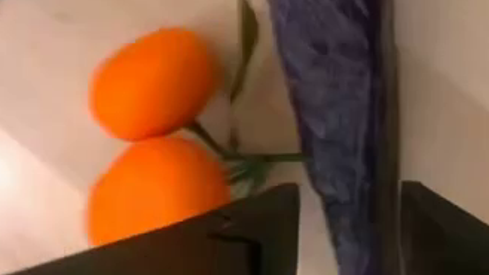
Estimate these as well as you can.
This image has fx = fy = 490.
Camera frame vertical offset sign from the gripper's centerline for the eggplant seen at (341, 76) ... Up
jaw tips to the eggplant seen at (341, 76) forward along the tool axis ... 26 millimeters
